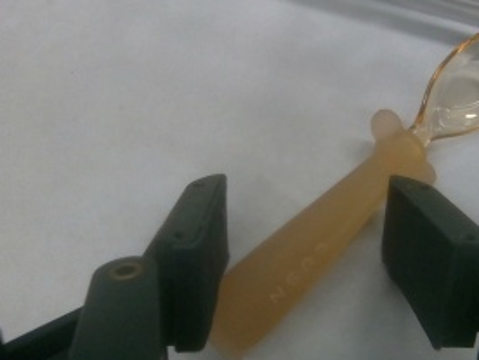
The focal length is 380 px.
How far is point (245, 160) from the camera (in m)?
0.122
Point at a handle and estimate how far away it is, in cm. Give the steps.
Position in the image: (273, 277)
Edge pixels: (211, 340), (414, 137)
Size in pixels = sqrt((414 - 211)^2 + (340 - 137)^2) = 287 px
Physical size ≈ 8.3 cm
Depth = focal length * physical size / size in pixels = 380 * 8.3 / 287 = 11.0 cm
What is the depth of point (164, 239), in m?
0.068
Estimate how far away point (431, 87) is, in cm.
12.7
